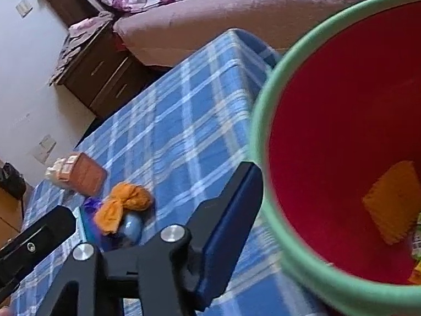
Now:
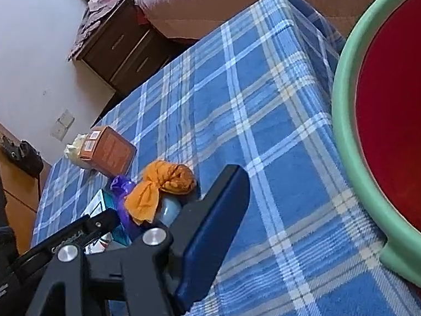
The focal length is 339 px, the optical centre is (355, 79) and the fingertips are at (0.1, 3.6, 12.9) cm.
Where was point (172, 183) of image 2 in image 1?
[132, 200]
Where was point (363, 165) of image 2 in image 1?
[271, 192]
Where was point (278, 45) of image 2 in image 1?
[224, 83]
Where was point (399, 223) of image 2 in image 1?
[296, 246]
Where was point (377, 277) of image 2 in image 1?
[278, 279]
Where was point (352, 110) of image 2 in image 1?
[262, 143]
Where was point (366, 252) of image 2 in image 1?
[272, 258]
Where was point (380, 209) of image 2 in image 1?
[278, 232]
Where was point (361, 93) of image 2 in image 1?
[273, 129]
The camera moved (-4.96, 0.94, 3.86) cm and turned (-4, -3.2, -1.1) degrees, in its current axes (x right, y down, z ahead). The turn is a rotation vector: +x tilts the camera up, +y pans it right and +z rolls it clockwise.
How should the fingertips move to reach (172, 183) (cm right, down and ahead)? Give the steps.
Match in image 1: (132, 200)
Lens distortion: too large to triangulate
Depth ≈ 22.3 cm
Right of the camera ≈ -14.0 cm
Down from the camera ≈ 7.9 cm
From the fingertips = (right, down, depth) − fingertips = (-14.0, 7.9, 22.3) − (0.1, 3.6, 12.9) = (-14.1, 4.3, 9.4) cm
If I closed now, would that point be between the fingertips? no
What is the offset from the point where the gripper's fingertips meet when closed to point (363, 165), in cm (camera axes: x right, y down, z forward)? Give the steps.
Match in image 1: (271, 192)
Lens distortion: too large to triangulate
Depth ≈ 16.1 cm
Right of the camera = (x − centre x) × depth / focal length = (363 − 355) × 16.1 / 339 = 0.4 cm
Down from the camera = (y − centre y) × depth / focal length = (165 − 79) × 16.1 / 339 = 4.1 cm
From the fingertips = (right, down, depth) − fingertips = (0.4, 4.1, 16.1) − (0.1, 3.6, 12.9) = (0.3, 0.5, 3.2) cm
If I closed now, would that point be between the fingertips? no
